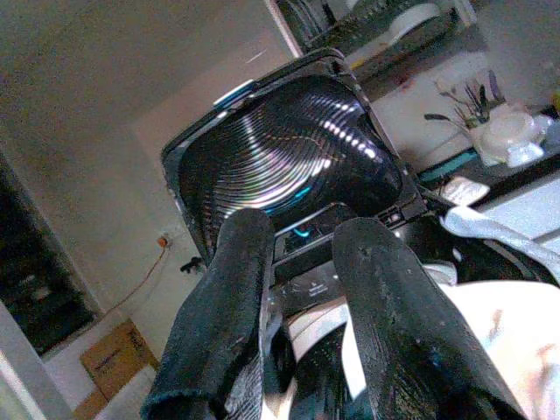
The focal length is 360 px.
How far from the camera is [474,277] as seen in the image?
20.11 inches

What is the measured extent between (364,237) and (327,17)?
1642 millimetres

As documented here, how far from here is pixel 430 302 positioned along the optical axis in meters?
0.063

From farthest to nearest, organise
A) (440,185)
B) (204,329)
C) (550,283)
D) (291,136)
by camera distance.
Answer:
(440,185)
(291,136)
(550,283)
(204,329)

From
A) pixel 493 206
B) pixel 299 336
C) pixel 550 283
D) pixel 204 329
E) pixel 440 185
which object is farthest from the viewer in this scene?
pixel 440 185

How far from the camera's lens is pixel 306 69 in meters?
0.730

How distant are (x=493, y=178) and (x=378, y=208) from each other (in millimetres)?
602

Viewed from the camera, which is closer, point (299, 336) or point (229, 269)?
point (229, 269)

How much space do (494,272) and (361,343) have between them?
0.474 meters

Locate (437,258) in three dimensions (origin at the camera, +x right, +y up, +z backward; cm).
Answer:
(28.9, -9.2, -62.9)

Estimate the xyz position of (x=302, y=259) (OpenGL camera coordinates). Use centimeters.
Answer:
(5.4, -10.8, -73.5)

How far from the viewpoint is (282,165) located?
750mm

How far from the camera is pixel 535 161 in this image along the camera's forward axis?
980mm

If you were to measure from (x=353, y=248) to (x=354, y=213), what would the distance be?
657 millimetres

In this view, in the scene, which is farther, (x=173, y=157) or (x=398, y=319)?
(x=173, y=157)

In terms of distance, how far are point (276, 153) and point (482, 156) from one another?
81.1 cm

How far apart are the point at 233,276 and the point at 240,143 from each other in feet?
2.417

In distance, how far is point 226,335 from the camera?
0.194 feet

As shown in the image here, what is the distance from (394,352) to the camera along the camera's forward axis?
6.1 cm

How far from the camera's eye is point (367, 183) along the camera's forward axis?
0.714 m

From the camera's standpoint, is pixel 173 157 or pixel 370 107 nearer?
pixel 370 107

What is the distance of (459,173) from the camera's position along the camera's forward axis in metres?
1.300

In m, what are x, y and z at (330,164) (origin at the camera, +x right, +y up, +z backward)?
(0.111, 0.087, -0.722)
